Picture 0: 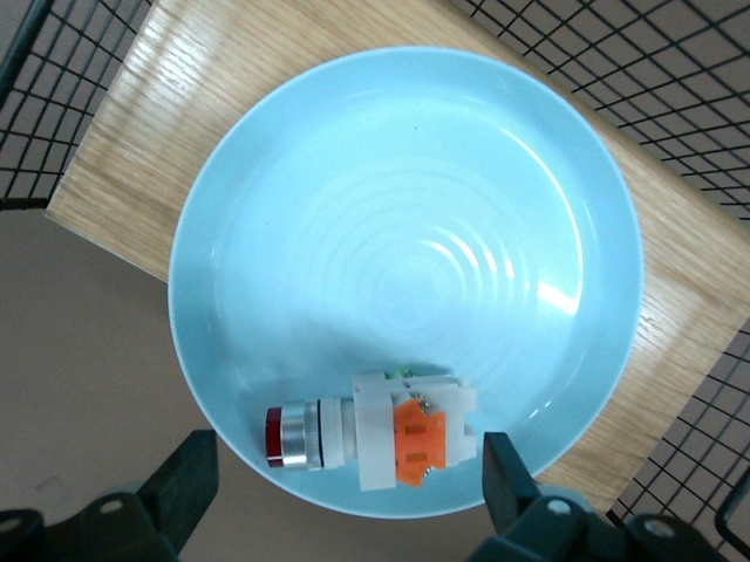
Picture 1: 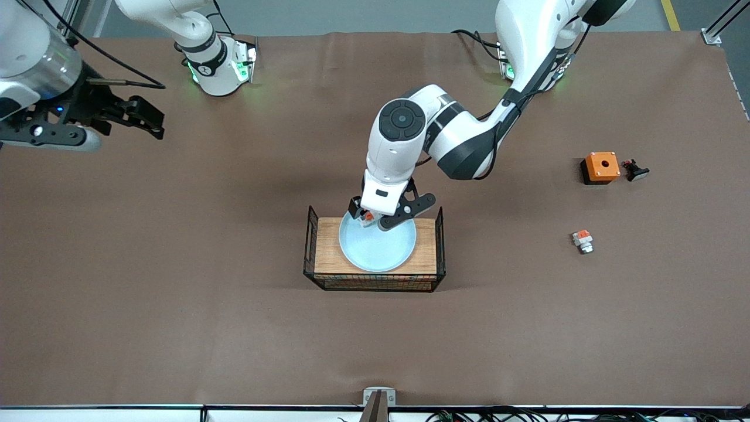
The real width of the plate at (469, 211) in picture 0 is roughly 7.2 inches.
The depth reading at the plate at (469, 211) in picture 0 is 7.4 inches.
